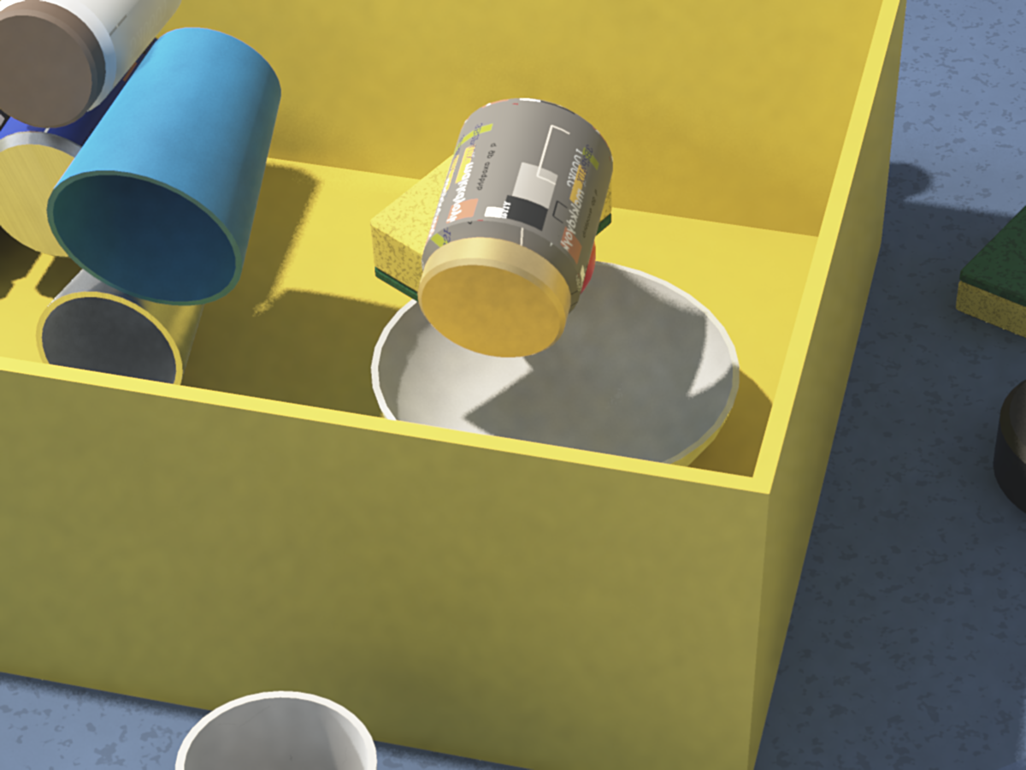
Prompt: Quick sanity check: the cup at (185,147) more than 85 cm out from the camera? Write 1 for yes and 0 for no.
Response: 1

Prompt: distance from camera to the spot at (369,423) in centimetres? Digits only.
Response: 104

Prompt: What is the depth separation between the spot at (74,405) and the spot at (696,272), the farther of the two in centimetres? Digits only.
Response: 33

Prompt: How much depth separates the spot at (1014,468) from the spot at (921,47) in centimetres? Digits only.
Response: 32

